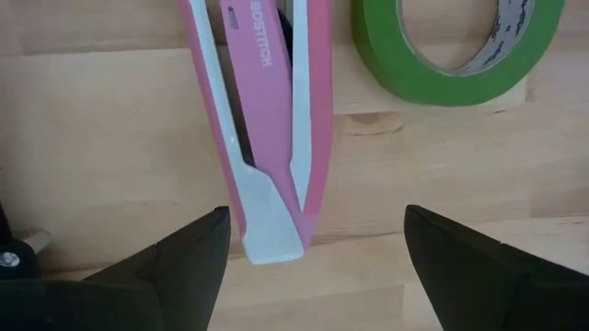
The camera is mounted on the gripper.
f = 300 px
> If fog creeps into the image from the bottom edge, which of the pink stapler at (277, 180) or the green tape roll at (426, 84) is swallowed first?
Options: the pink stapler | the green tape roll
the pink stapler
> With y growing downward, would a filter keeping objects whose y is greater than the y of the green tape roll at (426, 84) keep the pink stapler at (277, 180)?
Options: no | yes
yes
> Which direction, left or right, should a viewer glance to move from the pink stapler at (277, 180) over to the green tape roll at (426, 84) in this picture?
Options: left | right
right
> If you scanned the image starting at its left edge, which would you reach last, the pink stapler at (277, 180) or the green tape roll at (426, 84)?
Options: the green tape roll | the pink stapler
the green tape roll
